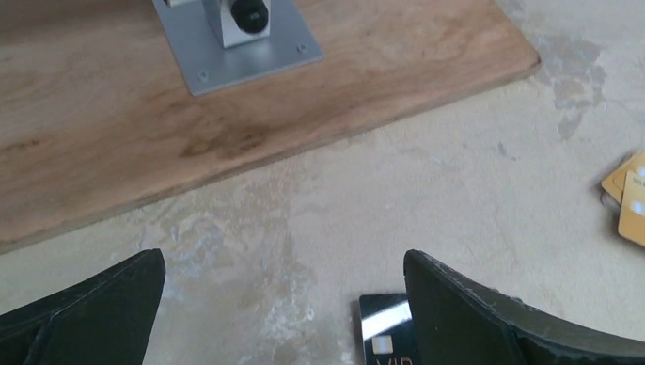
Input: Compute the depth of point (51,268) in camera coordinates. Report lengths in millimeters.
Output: roughly 221 mm
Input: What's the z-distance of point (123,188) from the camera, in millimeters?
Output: roughly 239 mm
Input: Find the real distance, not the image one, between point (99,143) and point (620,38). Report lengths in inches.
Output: roughly 17.3 in
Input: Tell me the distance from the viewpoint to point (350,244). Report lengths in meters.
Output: roughly 0.254 m
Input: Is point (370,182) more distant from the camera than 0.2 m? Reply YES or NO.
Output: YES
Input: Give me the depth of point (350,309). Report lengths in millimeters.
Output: roughly 235 mm
